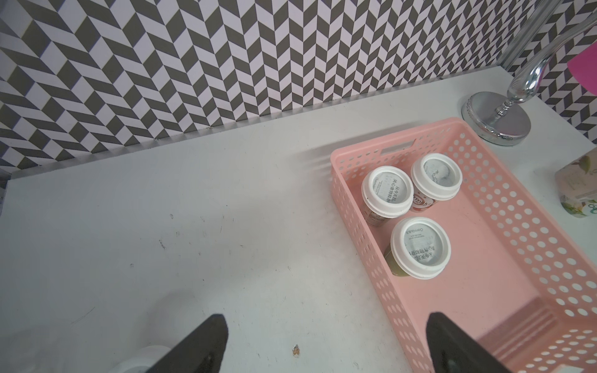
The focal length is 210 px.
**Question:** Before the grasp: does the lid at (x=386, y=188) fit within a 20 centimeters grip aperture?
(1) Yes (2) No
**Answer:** 1

